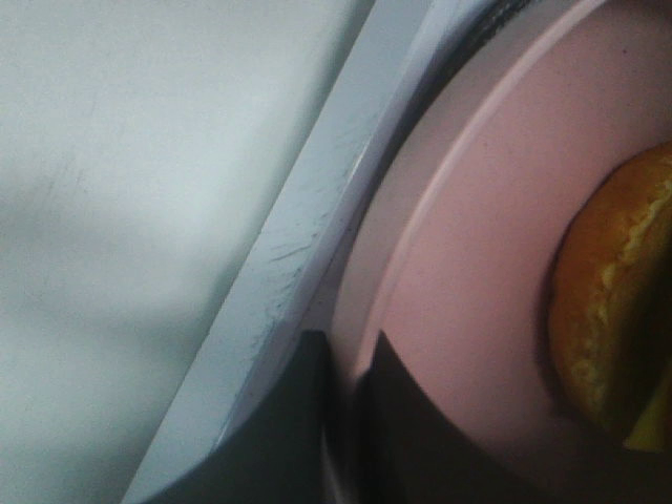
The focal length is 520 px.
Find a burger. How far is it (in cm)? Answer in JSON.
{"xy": [614, 316], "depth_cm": 13.1}
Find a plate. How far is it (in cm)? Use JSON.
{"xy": [473, 242], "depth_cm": 12.4}
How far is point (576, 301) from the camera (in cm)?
13.5
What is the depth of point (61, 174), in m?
0.142
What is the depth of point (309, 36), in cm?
17.2
